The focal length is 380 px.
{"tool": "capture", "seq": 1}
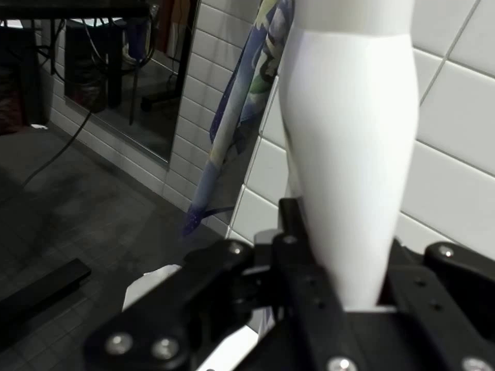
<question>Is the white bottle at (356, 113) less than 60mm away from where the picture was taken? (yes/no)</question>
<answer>No</answer>
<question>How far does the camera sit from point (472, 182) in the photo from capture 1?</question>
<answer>345mm</answer>
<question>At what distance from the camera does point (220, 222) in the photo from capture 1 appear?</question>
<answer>1394mm</answer>
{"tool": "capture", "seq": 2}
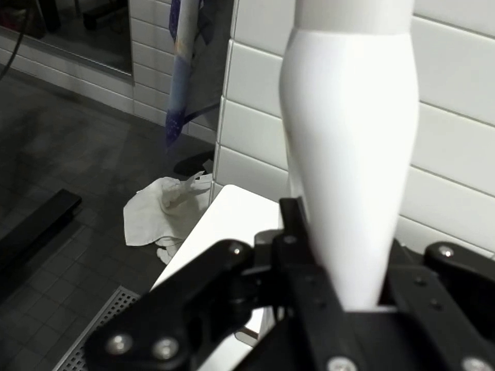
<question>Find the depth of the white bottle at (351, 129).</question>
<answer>116mm</answer>
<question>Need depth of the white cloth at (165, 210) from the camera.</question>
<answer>1058mm</answer>
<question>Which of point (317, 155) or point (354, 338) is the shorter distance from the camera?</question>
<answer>Point (354, 338)</answer>
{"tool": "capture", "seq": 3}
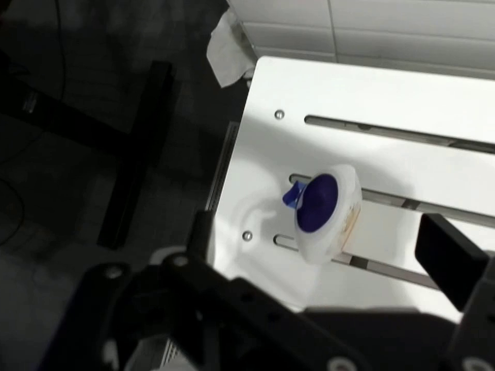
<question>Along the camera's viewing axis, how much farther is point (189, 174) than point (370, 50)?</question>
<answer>572mm</answer>
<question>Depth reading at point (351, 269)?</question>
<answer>493mm</answer>
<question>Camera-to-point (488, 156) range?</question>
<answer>463mm</answer>
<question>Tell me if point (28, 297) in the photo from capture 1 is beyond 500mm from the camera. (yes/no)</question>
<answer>Yes</answer>
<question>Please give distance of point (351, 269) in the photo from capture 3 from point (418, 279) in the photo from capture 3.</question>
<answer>81mm</answer>
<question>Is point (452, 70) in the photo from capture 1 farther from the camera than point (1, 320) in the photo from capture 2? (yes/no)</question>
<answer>No</answer>
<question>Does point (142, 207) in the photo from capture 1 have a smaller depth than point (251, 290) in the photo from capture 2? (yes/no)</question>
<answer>No</answer>
